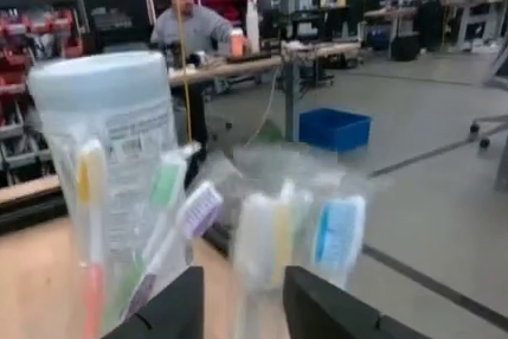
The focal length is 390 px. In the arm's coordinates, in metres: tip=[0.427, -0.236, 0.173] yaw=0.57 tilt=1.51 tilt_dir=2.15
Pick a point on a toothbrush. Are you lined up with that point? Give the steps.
Toothbrush: at (198, 211)
Spot straight below the gripper: below the image
Gap right in the image ≈ -0.018 m
Gap up in the image ≈ 0.098 m
Image right, in the arm's axes = (cos(yaw), sin(yaw)) = (cos(0.57), sin(0.57)) = (0.842, 0.540)
Image up, in the arm's axes = (-sin(yaw), cos(yaw)) = (-0.540, 0.842)
Move = gap right × image right + gap up × image up = -0.018 × (0.842, 0.540) + 0.098 × (-0.540, 0.842) = (-0.068, 0.073) m
Goal = tip + move = (0.427, -0.236) + (-0.068, 0.073) = (0.359, -0.163) m
Distance to move = √((-0.068)² + 0.073²) = 0.100 m
Lined up (within 0.02 m)? 0.100 ≥ 0.02, so no
